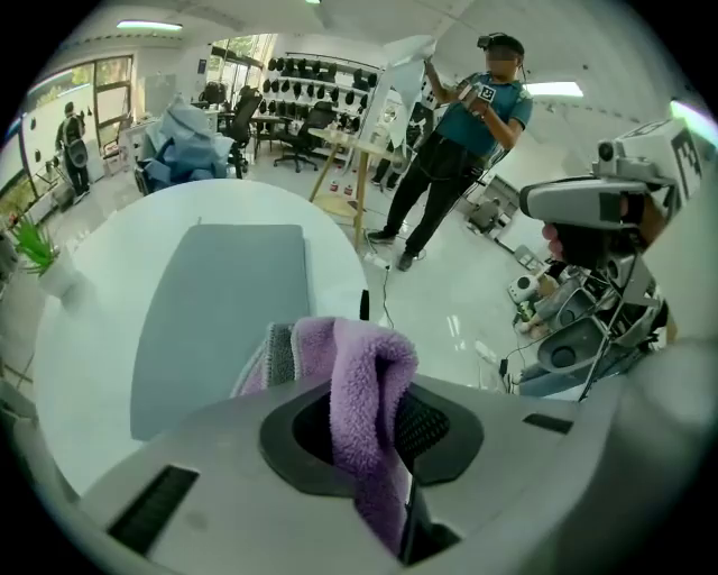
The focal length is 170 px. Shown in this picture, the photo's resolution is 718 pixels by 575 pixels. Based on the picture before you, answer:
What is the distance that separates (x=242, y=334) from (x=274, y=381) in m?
0.045

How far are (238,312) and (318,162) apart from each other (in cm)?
328.6

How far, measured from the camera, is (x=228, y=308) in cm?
11.7

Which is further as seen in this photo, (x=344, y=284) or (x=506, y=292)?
(x=506, y=292)

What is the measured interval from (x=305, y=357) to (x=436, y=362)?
112.4 cm

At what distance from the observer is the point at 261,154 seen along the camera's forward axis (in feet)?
7.224

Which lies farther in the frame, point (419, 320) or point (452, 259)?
point (452, 259)

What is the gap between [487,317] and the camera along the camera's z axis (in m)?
1.442

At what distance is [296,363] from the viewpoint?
0.105 metres

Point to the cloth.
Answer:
(362,393)

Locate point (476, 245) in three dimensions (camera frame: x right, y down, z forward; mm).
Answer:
(1878, -690, 2459)

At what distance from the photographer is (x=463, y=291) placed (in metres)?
1.551

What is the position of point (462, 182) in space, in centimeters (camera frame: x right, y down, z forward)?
(65.1, -68.2, 90.6)

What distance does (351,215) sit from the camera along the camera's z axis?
110.8 centimetres

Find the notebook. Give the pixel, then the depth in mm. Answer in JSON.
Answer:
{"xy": [219, 319], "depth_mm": 110}

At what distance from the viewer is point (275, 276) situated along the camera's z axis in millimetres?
150

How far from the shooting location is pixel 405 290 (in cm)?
127.6

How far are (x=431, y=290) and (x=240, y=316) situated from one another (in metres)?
1.441

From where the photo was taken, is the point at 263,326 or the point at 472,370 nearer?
the point at 263,326
